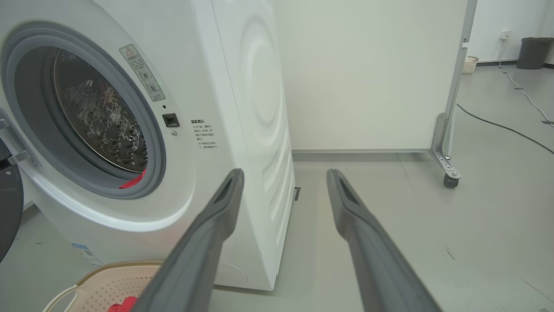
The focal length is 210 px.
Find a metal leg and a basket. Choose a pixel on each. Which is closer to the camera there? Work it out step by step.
Metal leg: at (452, 176), depth ≈ 73.1 cm
Basket: at (118, 281), depth ≈ 51.8 cm
Compare the depths: 51.8 < 73.1
Closer to the camera: basket
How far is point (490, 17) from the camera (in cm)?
215.4
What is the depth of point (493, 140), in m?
0.983
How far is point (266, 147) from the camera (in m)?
0.479
